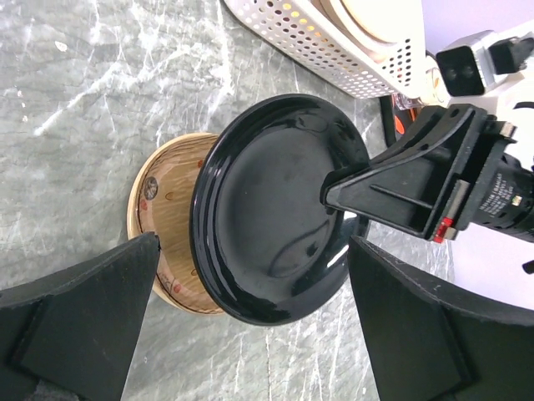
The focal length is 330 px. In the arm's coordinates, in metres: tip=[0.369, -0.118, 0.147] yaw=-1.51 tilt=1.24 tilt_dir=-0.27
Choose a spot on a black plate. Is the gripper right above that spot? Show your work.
Black plate: at (267, 209)
Where the gripper would land: (203, 246)
Offset right in the picture ≈ 0.049 m
Offset up in the picture ≈ 0.028 m
Picture right, in the arm's axes = (cos(yaw), sin(yaw)) = (cos(-1.51), sin(-1.51)) = (0.061, -0.998)
Picture up, in the arm's axes = (-sin(yaw), cos(yaw)) = (0.998, 0.061)
Move = offset right × picture right + offset up × picture up = 0.049 × (0.061, -0.998) + 0.028 × (0.998, 0.061) = (0.031, -0.047) m
New position = tip + move = (0.369, -0.118) + (0.031, -0.047) = (0.400, -0.165) m
Distance to move = √(0.031² + (-0.047)²) = 0.056 m
Lined up (within 0.02 m)? 0.056 ≥ 0.02, so no
